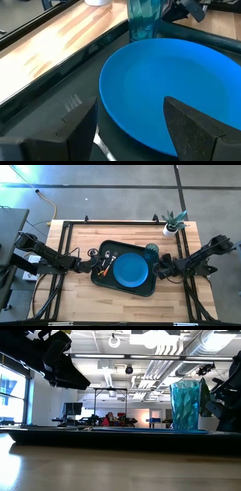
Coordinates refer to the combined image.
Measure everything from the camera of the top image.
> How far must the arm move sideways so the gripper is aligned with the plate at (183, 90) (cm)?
Maybe 9.8 cm to the right.
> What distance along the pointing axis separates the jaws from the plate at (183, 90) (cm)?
Around 15.4 cm to go.
